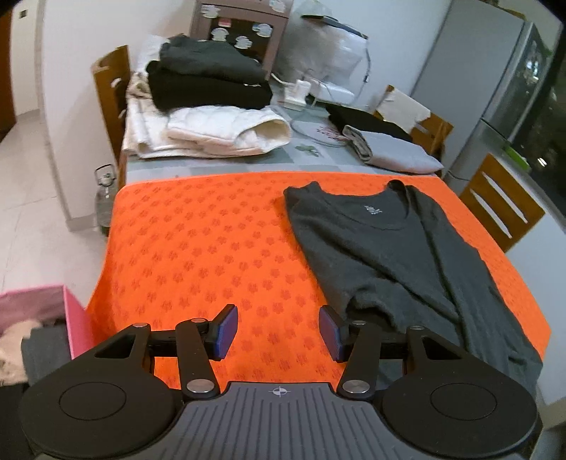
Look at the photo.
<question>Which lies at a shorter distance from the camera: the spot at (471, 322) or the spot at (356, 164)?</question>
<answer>The spot at (471, 322)</answer>
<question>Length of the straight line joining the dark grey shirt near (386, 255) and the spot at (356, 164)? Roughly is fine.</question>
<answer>About 28 cm</answer>
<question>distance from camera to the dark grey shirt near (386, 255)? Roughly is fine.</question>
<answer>About 33 cm</answer>
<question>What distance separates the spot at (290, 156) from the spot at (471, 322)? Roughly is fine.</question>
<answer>About 42 cm</answer>
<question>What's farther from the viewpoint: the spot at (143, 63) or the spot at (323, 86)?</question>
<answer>The spot at (323, 86)</answer>
